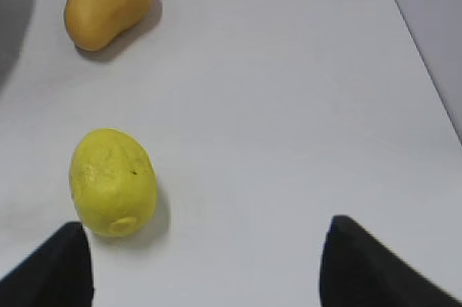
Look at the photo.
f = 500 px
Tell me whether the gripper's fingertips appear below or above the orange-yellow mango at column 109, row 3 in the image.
Below
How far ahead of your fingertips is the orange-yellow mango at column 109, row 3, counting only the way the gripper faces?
383 millimeters
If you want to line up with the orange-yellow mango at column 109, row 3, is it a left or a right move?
Left
